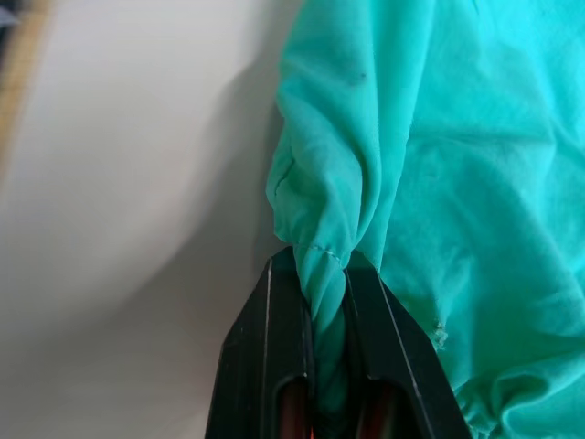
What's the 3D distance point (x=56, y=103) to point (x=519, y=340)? It's about 13.6 centimetres.
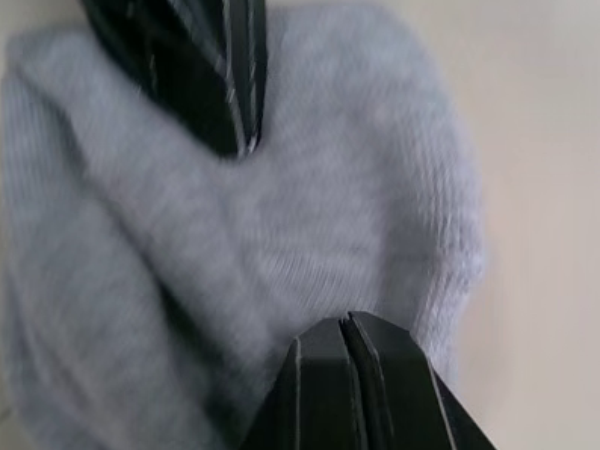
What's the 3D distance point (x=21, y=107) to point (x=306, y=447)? It's about 8.1 centimetres.
